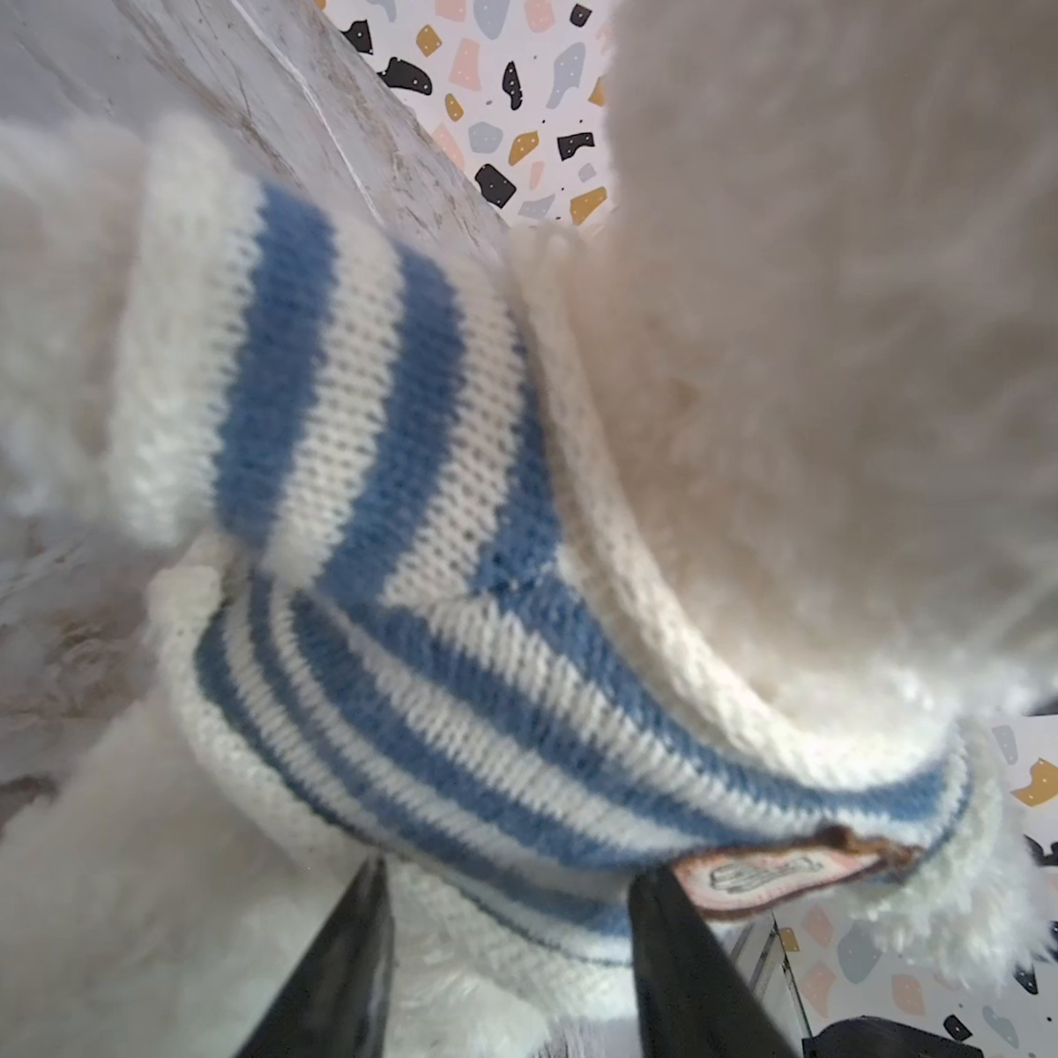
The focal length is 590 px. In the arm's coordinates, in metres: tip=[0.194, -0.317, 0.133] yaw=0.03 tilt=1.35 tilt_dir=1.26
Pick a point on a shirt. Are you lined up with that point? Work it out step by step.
Shirt: at (410, 513)
Going straight down, the gripper lands at: (507, 901)
Error right in the picture ≈ -0.054 m
Error up in the picture ≈ 0.023 m
Picture right, in the arm's axes = (cos(yaw), sin(yaw)) = (cos(0.03), sin(0.03)) = (1.000, 0.030)
Picture up, in the arm's axes = (-sin(yaw), cos(yaw)) = (-0.030, 1.000)
Move = error right · picture right + error up · picture up = -0.054 · (1.000, 0.030) + 0.023 · (-0.030, 1.000) = (-0.055, 0.021) m
Goal = tip + move = (0.194, -0.317) + (-0.055, 0.021) = (0.139, -0.296) m
Distance to move = √((-0.055)² + 0.021²) = 0.059 m
Lined up (within 0.02 m)? 0.059 ≥ 0.02, so no
